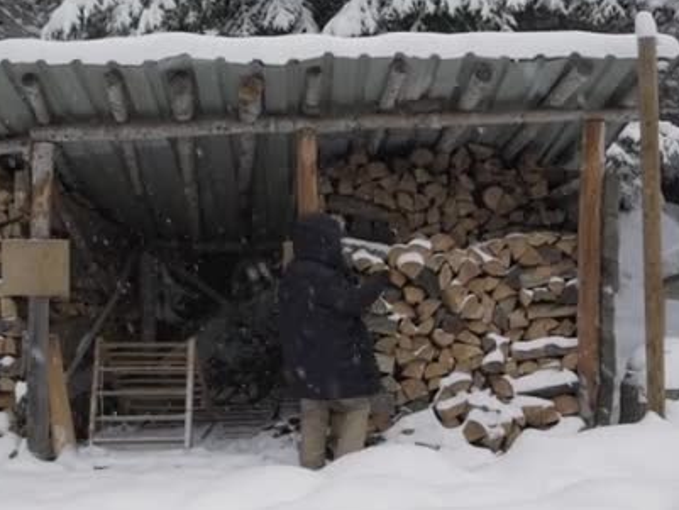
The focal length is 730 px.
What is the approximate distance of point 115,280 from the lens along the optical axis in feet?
25.4

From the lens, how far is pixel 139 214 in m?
7.32

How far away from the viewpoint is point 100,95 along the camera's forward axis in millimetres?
4642

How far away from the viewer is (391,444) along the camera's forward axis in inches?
179

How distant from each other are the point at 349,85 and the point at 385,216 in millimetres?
1229

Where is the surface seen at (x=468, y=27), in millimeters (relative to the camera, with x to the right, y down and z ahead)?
(1546, -2733, 8979)

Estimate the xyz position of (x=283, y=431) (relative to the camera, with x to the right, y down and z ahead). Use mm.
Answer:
(-468, 1473, 6101)

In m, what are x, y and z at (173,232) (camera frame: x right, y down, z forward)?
(-1.91, -0.25, 8.37)

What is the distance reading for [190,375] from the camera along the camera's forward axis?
18.9ft

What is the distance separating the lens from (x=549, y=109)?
498cm

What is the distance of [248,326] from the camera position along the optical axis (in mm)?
9108

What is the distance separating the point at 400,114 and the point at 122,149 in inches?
86.6

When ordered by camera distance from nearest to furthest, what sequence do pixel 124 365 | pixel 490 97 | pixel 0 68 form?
pixel 0 68, pixel 490 97, pixel 124 365

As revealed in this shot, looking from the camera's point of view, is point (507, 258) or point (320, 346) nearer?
point (320, 346)

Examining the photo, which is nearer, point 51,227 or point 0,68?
point 0,68

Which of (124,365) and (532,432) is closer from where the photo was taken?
(532,432)

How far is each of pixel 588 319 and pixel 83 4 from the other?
6.85 m

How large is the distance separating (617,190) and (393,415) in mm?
2198

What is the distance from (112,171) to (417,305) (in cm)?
282

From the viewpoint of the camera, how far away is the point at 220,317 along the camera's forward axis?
30.3ft

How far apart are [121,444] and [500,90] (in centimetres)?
377

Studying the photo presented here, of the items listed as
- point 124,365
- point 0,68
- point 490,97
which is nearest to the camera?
point 0,68

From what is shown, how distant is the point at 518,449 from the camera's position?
4.48 meters
